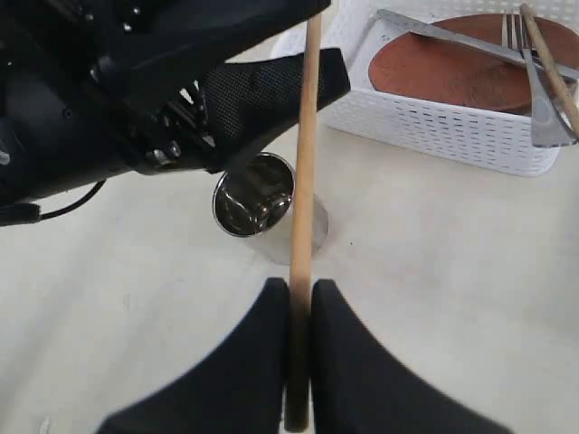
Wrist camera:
[request] Let me check the distance from the knife at (435, 32) to the fork at (542, 90). Use centimeters. Just the number.
[reply] 13.7
[request] For this image, determine the depth of the knife at (435, 32). Use centimeters. Just the number.
[reply] 37.1
[request] For the log: distance between point (54, 400) and the brown plate at (452, 71), in centimeters? Just the number.
[reply] 44.7
